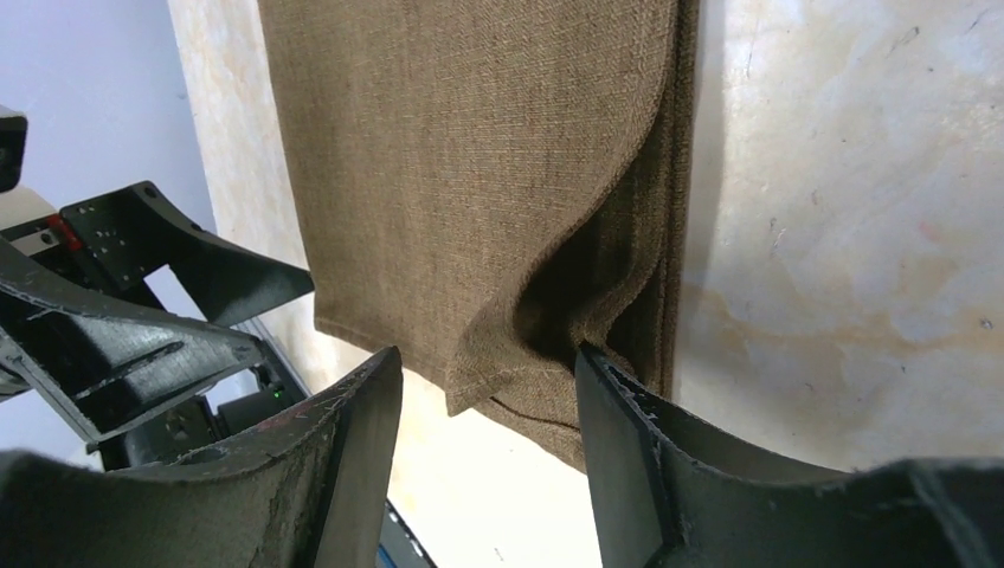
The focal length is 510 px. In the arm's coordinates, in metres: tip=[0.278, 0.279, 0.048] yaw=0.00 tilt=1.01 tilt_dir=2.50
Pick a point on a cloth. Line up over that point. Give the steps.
Cloth: at (486, 117)
Going straight down, the gripper lands at: (531, 343)
Offset right in the image ≈ -0.038 m
Offset up in the image ≈ 0.065 m
Image right, in the arm's axes = (cos(yaw), sin(yaw)) = (cos(0.00), sin(0.00)) = (1.000, 0.000)
Image up, in the arm's axes = (-sin(yaw), cos(yaw)) = (0.000, 1.000)
Move = offset right × image right + offset up × image up = -0.038 × (1.000, 0.000) + 0.065 × (0.000, 1.000) = (-0.038, 0.065) m
Goal = tip + move = (0.278, 0.279) + (-0.038, 0.065) = (0.240, 0.344) m
Length of the move = √((-0.038)² + 0.065²) = 0.075 m
Already lined up (within 0.02 m)? 0.075 ≥ 0.02, so no
